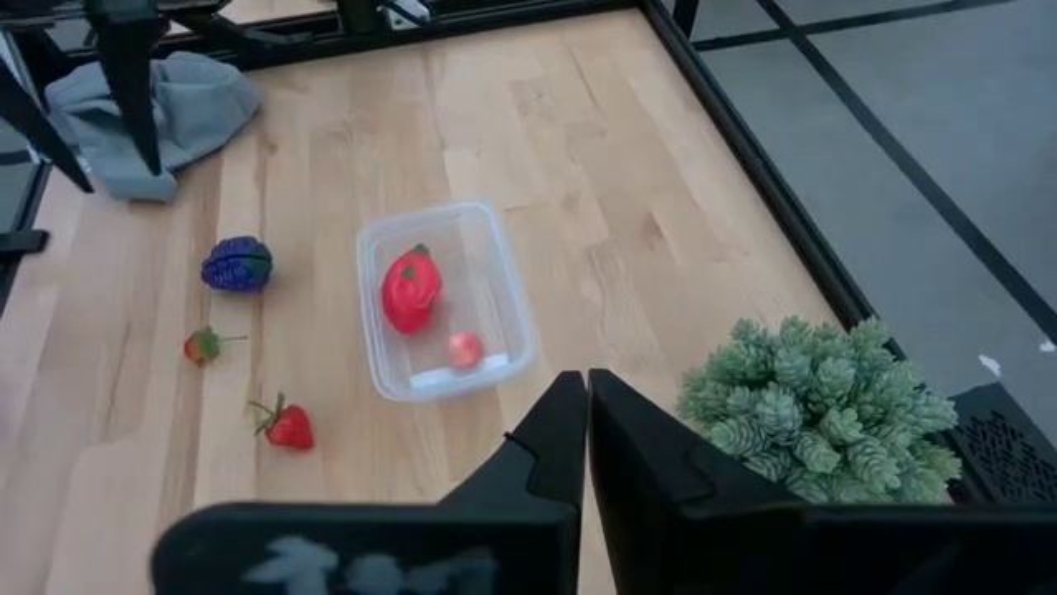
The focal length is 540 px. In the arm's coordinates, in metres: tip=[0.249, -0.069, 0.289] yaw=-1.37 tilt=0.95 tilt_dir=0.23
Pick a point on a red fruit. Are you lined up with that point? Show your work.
Red fruit: pixel (464, 341)
Going straight down, the gripper lands at: (562, 578)
Offset right in the picture ≈ -0.076 m
Offset up in the picture ≈ 0.174 m
Picture right, in the arm's axes = (cos(yaw), sin(yaw)) = (cos(-1.37), sin(-1.37)) = (0.199, -0.980)
Picture up, in the arm's axes = (-sin(yaw), cos(yaw)) = (0.980, 0.199)
Move = offset right × picture right + offset up × picture up = -0.076 × (0.199, -0.980) + 0.174 × (0.980, 0.199) = (0.155, 0.109) m
New position = tip + move = (0.249, -0.069) + (0.155, 0.109) = (0.404, 0.040) m
Length of the move = √(0.155² + 0.109²) = 0.189 m
Lined up (within 0.02 m)? 0.189 ≥ 0.02, so no
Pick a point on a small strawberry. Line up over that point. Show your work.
Small strawberry: pixel (284, 427)
Going straight down, the gripper lands at: (562, 578)
Offset right in the picture ≈ -0.202 m
Offset up in the picture ≈ 0.095 m
Picture right, in the arm's axes = (cos(yaw), sin(yaw)) = (cos(-1.37), sin(-1.37)) = (0.199, -0.980)
Picture up, in the arm's axes = (-sin(yaw), cos(yaw)) = (0.980, 0.199)
Move = offset right × picture right + offset up × picture up = -0.202 × (0.199, -0.980) + 0.095 × (0.980, 0.199) = (0.053, 0.217) m
New position = tip + move = (0.249, -0.069) + (0.053, 0.217) = (0.302, 0.148) m
Length of the move = √(0.053² + 0.217²) = 0.223 m
Lined up already (within 0.02 m)? 0.223 ≥ 0.02, so no
